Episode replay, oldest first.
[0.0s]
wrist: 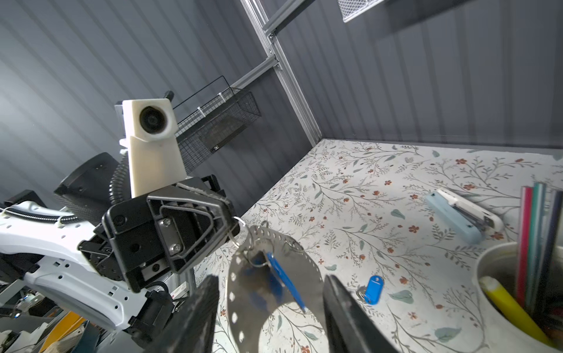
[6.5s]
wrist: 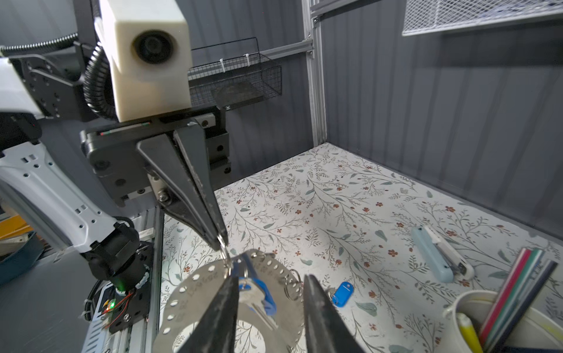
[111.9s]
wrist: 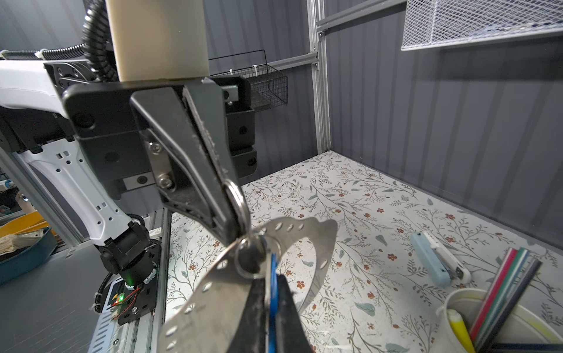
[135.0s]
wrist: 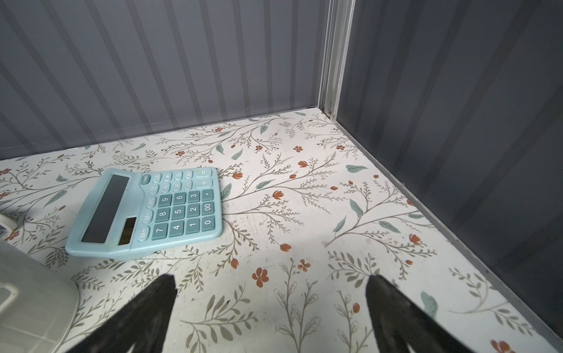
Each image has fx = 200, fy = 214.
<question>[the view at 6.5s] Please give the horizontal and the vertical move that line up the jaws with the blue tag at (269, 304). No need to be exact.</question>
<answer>Right 0 centimetres, down 3 centimetres</answer>
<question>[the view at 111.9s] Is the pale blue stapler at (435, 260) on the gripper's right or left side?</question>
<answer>Right</answer>
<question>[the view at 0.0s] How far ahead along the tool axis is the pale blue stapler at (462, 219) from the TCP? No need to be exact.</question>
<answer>19 centimetres</answer>
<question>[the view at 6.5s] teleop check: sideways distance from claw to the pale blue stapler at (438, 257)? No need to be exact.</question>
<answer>Right 30 centimetres</answer>
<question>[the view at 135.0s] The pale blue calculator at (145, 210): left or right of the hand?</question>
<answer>Left</answer>
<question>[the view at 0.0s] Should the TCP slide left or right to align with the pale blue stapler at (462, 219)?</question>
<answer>Right</answer>
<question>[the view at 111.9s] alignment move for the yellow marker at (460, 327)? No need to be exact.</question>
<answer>Right 21 centimetres, down 16 centimetres</answer>
